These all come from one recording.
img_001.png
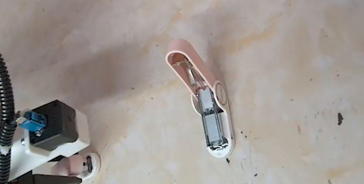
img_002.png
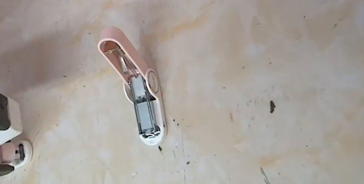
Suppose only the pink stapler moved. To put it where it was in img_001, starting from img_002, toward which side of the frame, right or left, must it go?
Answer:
Right
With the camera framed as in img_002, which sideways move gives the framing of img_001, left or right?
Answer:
Left
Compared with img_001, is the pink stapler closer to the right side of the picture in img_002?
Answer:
No
